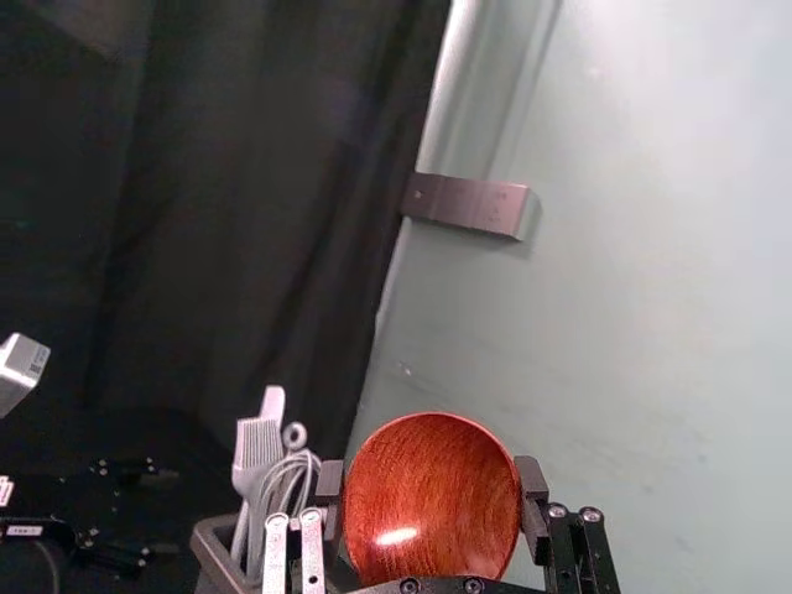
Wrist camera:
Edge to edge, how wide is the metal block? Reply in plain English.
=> Just about 0.085 m.
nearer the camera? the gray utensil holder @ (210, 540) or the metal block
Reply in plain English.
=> I'd say the gray utensil holder.
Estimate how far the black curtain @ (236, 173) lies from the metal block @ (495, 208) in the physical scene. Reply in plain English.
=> They're about 0.451 m apart.
